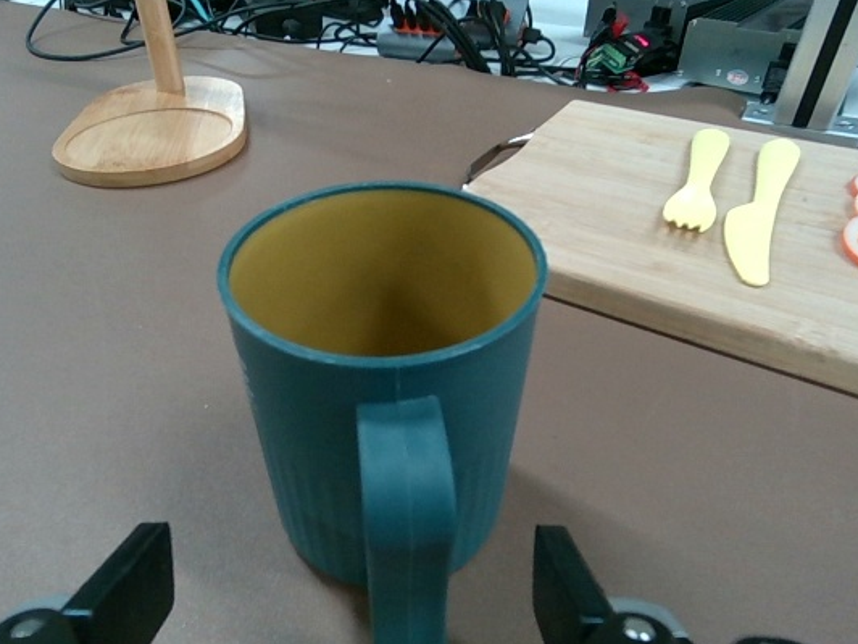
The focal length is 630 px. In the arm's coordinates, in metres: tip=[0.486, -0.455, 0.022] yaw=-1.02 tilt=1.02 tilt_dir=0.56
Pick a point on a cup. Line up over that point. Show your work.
Cup: at (379, 367)
Going straight down, the gripper lands at: (352, 561)
Error right in the image ≈ 0.009 m
Error up in the image ≈ 0.001 m
Image right, in the arm's axes = (cos(yaw), sin(yaw)) = (cos(-1.02), sin(-1.02)) = (0.523, -0.852)
Image up, in the arm's axes = (-sin(yaw), cos(yaw)) = (0.852, 0.523)
Move = error right × image right + error up × image up = 0.009 × (0.523, -0.852) + 0.001 × (0.852, 0.523) = (0.006, -0.007) m
New position = tip + move = (0.486, -0.455) + (0.006, -0.007) = (0.492, -0.462) m
Length of the move = √(0.006² + (-0.007)²) = 0.009 m
Lined up to begin with (within 0.02 m)? 0.009 < 0.02, so yes
